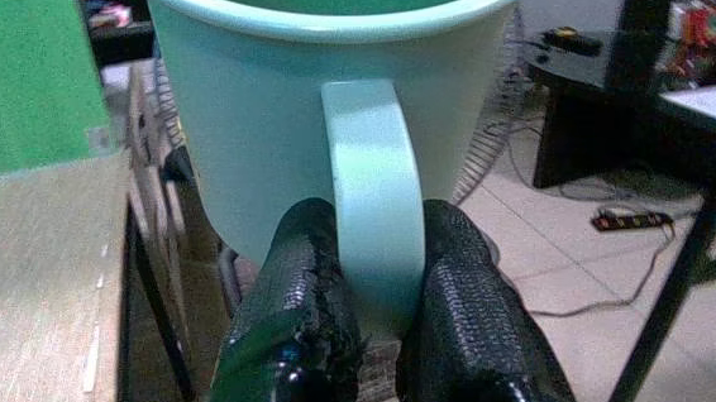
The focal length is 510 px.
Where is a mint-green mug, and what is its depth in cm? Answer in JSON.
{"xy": [332, 48], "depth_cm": 7.9}
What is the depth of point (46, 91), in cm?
43.9
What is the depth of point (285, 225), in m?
0.087
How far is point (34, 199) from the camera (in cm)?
41.7
